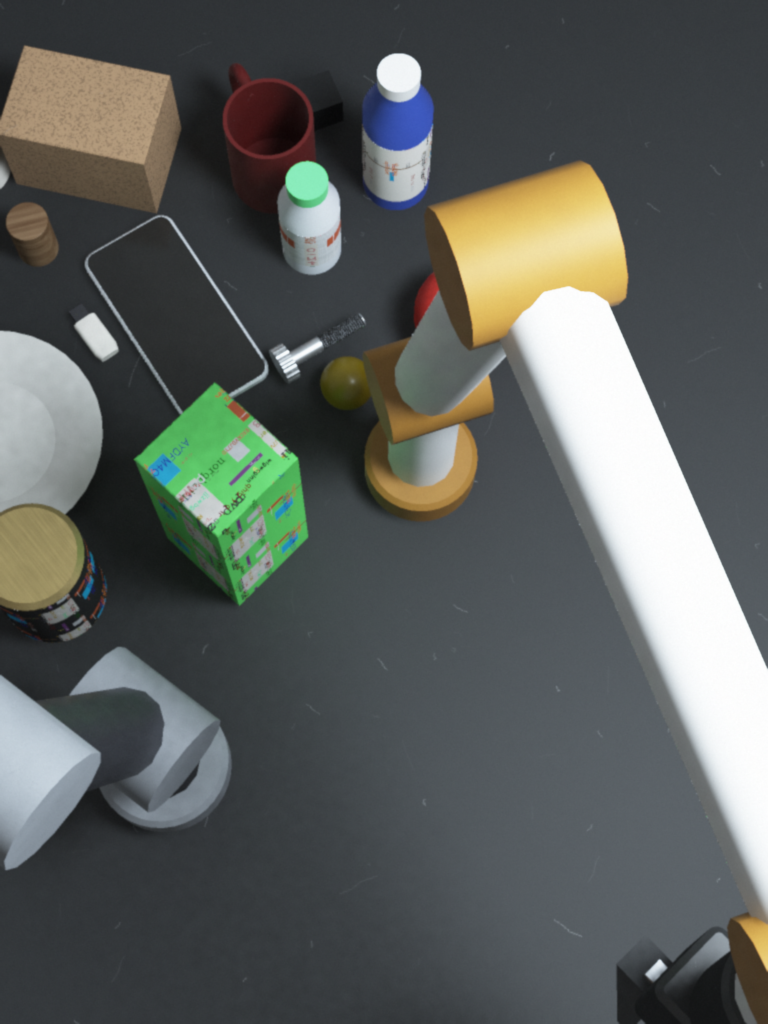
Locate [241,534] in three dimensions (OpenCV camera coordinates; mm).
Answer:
(-92, 14, 1112)

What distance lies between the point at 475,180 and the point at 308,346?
0.196 metres

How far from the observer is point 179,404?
1.286 m

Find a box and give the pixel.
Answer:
[226, 493]

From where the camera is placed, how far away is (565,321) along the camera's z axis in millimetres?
702

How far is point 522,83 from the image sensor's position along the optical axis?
137.3 centimetres

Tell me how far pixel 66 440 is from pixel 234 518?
25.3 centimetres

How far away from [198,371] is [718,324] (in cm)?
39.6

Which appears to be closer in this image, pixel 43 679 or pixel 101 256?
pixel 43 679

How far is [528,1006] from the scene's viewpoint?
3.852 feet

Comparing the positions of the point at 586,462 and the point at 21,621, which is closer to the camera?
the point at 586,462

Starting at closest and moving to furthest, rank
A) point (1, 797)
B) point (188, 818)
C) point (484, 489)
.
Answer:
point (1, 797) < point (188, 818) < point (484, 489)

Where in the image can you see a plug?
[93,333]

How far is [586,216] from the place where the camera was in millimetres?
697

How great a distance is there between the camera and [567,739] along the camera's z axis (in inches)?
48.25

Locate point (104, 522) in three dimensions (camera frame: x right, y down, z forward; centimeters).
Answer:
(-20.5, 0.8, 126.8)

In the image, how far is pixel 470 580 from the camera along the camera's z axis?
4.126ft

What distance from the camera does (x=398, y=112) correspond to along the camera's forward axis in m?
1.214

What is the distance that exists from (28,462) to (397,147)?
1.166ft
